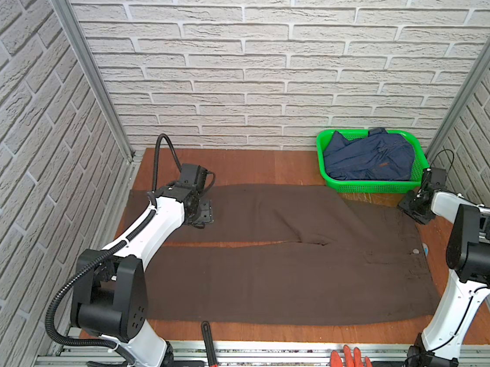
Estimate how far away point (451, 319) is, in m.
0.618
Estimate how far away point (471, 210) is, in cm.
59.2
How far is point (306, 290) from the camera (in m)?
0.897
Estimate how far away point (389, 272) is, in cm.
91.7
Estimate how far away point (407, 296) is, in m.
0.874
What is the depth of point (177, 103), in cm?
111.3
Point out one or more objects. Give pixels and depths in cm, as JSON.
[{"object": "navy blue trousers", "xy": [380, 155], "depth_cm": 114.7}]
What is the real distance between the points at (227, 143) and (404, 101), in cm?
66.7
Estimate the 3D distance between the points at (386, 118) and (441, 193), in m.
0.473
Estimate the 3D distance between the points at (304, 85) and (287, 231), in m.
0.490
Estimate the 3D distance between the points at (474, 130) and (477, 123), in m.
0.021
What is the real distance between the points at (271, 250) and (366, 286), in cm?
30.0
